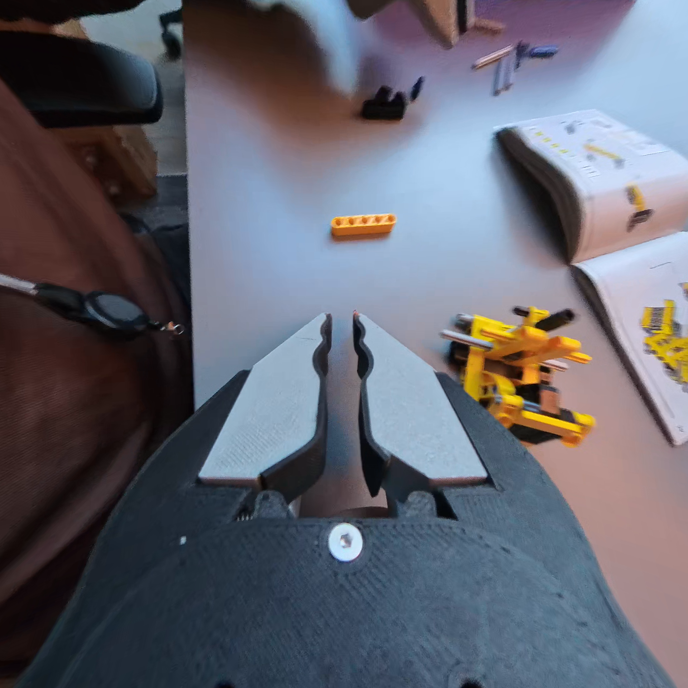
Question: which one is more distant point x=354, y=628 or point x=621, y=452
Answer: point x=621, y=452

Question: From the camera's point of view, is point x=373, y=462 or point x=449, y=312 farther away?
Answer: point x=449, y=312

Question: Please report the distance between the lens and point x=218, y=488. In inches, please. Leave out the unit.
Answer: 2.5

